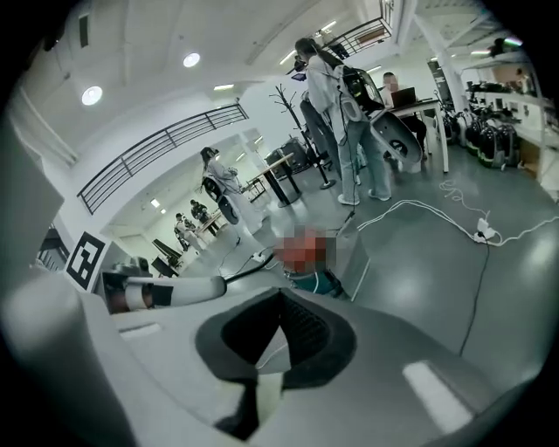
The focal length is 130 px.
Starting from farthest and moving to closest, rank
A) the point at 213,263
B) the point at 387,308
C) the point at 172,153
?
the point at 172,153 → the point at 213,263 → the point at 387,308

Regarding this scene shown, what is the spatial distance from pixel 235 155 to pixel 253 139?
946 millimetres

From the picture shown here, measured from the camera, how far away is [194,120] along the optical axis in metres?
3.150

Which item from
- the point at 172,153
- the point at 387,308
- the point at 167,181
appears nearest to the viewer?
the point at 387,308

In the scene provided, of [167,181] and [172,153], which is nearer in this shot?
[172,153]

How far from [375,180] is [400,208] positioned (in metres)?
0.363

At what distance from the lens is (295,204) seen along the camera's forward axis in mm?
2225

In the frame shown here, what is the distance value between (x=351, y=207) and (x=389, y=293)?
98.9 cm

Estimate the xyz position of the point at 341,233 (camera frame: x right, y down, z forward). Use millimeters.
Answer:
(282, 46, 567)

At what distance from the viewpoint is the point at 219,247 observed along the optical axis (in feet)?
9.152

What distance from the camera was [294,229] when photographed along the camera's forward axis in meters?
1.633

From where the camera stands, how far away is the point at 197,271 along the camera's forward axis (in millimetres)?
2444

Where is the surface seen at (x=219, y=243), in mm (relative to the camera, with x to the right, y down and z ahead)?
(-1461, 477, 3013)

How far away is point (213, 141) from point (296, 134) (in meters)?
2.696

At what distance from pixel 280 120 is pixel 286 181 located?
6.901 ft

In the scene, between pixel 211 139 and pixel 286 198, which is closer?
pixel 286 198

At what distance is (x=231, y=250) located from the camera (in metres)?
2.298

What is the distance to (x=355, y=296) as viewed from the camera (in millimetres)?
655

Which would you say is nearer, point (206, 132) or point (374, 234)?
point (374, 234)

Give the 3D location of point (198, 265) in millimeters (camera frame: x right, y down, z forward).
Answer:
(-1857, 969, 2663)

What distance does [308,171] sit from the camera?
139.84 inches

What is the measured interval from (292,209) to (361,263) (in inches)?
63.11

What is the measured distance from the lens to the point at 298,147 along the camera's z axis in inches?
143.50
